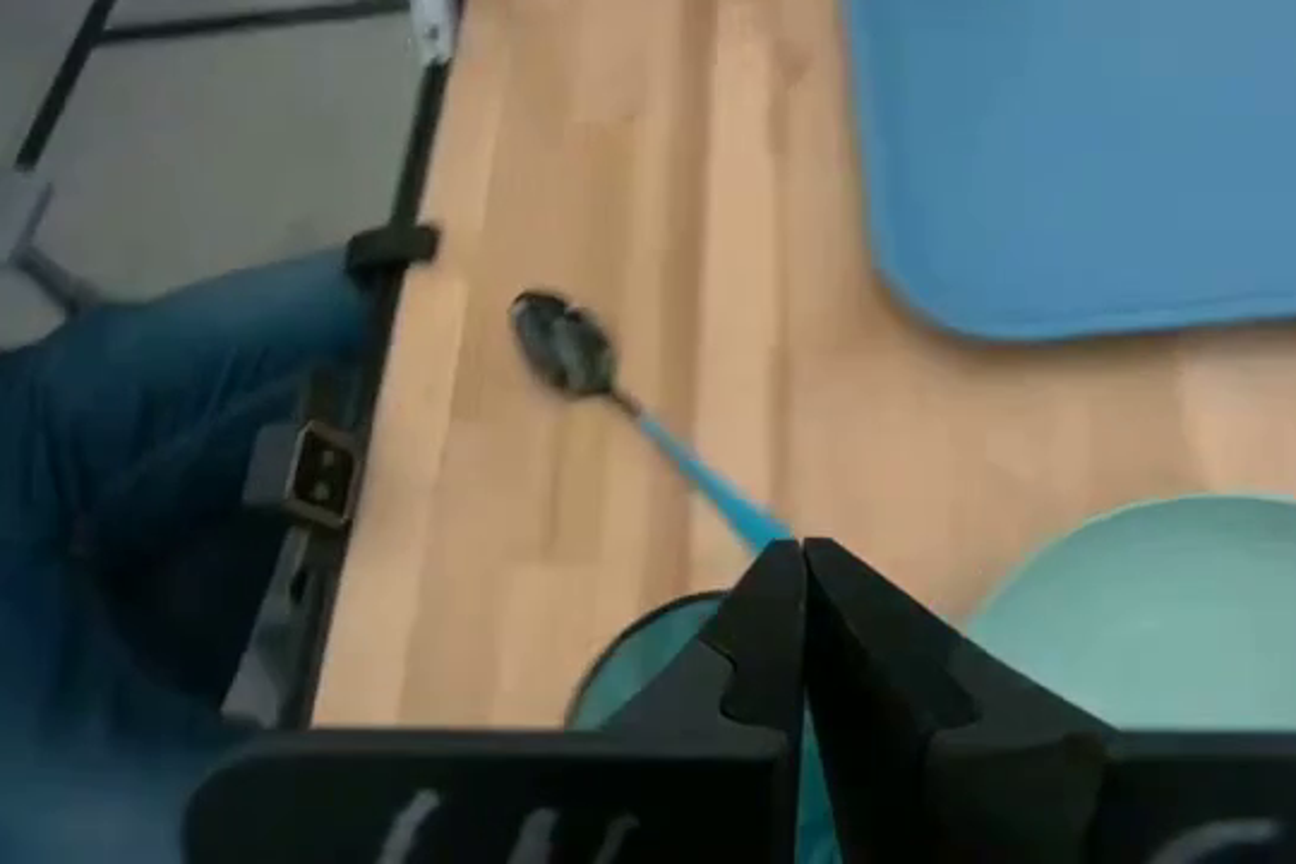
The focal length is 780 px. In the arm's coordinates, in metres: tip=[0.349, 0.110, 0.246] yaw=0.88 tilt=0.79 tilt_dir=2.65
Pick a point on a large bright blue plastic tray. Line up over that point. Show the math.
Large bright blue plastic tray: at (1158, 164)
Where the gripper would land: (859, 704)
Gap right in the picture ≈ 0.172 m
Gap up in the picture ≈ 0.263 m
Picture right, in the arm's axes = (cos(yaw), sin(yaw)) = (cos(0.88), sin(0.88)) = (0.637, 0.771)
Picture up, in the arm's axes = (-sin(yaw), cos(yaw)) = (-0.771, 0.637)
Move = gap right * picture right + gap up * picture up = 0.172 * (0.637, 0.771) + 0.263 * (-0.771, 0.637) = (-0.093, 0.300) m
Target = tip + move = (0.349, 0.110) + (-0.093, 0.300) = (0.256, 0.410) m
Length of the move = sqrt((-0.093)^2 + 0.300^2) = 0.314 m
Lined up to begin with (within 0.02 m)? 0.314 >= 0.02, so no
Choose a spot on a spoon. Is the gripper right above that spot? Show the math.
Spoon: at (560, 334)
Where the gripper would land: (859, 704)
Gap right in the picture ≈ -0.133 m
Gap up in the picture ≈ 0.172 m
Picture right, in the arm's axes = (cos(yaw), sin(yaw)) = (cos(0.88), sin(0.88)) = (0.637, 0.771)
Picture up, in the arm's axes = (-sin(yaw), cos(yaw)) = (-0.771, 0.637)
Move = gap right * picture right + gap up * picture up = -0.133 * (0.637, 0.771) + 0.172 * (-0.771, 0.637) = (-0.217, 0.007) m
Target = tip + move = (0.349, 0.110) + (-0.217, 0.007) = (0.132, 0.117) m
Length of the move = sqrt((-0.217)^2 + 0.007^2) = 0.217 m
Lined up (within 0.02 m)? 0.217 >= 0.02, so no
